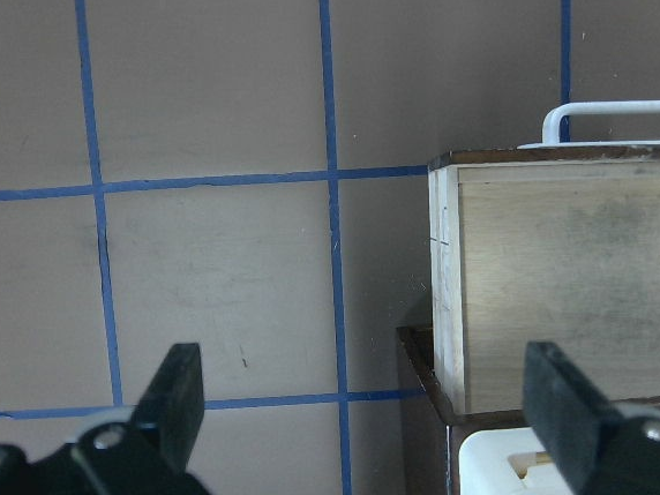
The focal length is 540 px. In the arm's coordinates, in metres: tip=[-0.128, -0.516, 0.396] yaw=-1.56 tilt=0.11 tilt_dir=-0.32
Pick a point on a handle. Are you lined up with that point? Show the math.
Handle: at (606, 107)
Where the gripper would land: (330, 216)
Offset right in the picture ≈ 0.202 m
Offset up in the picture ≈ 0.091 m
Picture right, in the arm's axes = (cos(yaw), sin(yaw)) = (cos(-1.56), sin(-1.56)) = (0.011, -1.000)
Picture up, in the arm's axes = (-sin(yaw), cos(yaw)) = (1.000, 0.011)
Move = offset right * picture right + offset up * picture up = 0.202 * (0.011, -1.000) + 0.091 * (1.000, 0.011) = (0.093, -0.201) m
Goal = tip + move = (-0.128, -0.516) + (0.093, -0.201) = (-0.035, -0.717) m
Distance to move = sqrt(0.093^2 + (-0.201)^2) = 0.221 m
Lined up (within 0.02 m)? 0.221 >= 0.02, so no
